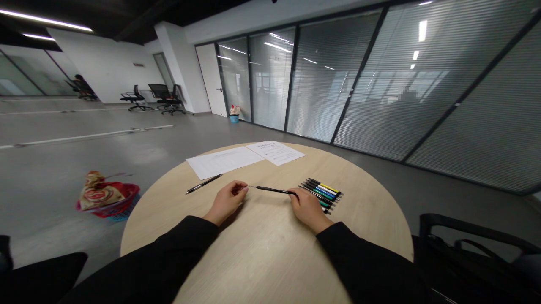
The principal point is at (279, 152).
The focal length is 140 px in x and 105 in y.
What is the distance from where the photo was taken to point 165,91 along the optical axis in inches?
184.72

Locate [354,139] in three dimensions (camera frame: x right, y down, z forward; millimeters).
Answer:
(1569, -360, 2838)

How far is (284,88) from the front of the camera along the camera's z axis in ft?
9.020

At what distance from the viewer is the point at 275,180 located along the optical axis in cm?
53.7

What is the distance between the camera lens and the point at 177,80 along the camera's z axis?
13.093ft

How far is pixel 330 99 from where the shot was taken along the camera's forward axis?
6342mm

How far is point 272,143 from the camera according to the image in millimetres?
889

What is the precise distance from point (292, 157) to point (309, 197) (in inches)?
14.69

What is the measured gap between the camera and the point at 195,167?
0.571m

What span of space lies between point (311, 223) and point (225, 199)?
22.6 centimetres

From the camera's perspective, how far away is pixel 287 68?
2.416 metres

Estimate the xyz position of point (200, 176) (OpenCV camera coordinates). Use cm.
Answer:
(-30.7, 12.1, 52.2)

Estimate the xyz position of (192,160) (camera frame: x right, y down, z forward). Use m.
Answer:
(-0.410, 0.048, 0.628)

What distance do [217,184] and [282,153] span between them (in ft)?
1.237

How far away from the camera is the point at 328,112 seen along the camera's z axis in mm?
5561

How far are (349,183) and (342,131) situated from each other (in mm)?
2705
